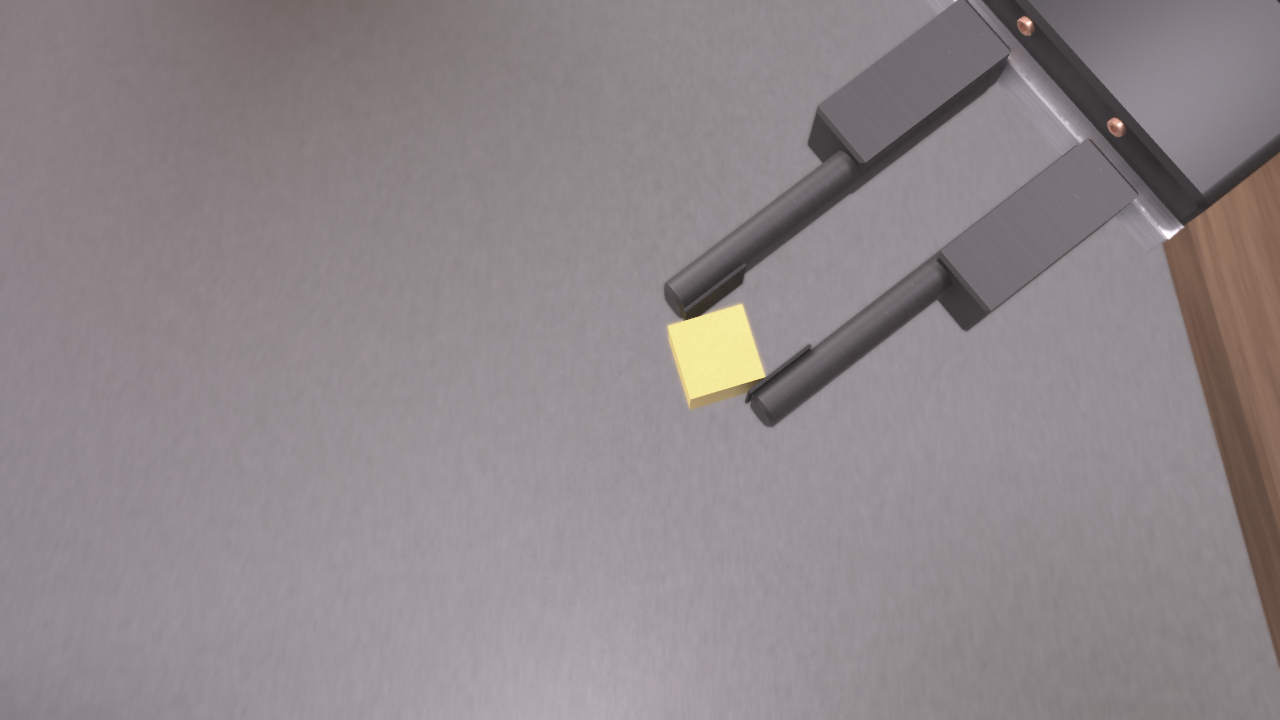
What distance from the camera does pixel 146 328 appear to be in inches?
62.06

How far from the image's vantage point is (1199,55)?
0.301 meters

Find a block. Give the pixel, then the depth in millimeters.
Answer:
(715, 356), 304 millimeters

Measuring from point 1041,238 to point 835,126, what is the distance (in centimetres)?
5.8

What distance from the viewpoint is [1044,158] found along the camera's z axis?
1.649 meters

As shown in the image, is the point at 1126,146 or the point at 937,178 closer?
the point at 1126,146

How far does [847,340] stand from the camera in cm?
30.3

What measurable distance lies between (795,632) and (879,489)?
0.197m

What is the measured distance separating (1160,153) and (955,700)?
1038 millimetres

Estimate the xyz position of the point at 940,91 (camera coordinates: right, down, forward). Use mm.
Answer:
(75, -67, 310)

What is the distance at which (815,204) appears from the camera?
0.311 m

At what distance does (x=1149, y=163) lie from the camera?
0.995 feet

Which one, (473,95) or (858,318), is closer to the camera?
(858,318)

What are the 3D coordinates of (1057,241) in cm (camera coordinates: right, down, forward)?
(10.2, -2.9, 30.2)

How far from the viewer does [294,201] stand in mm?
1688

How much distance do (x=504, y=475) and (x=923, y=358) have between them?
0.517 m

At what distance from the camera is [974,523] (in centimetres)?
135.0
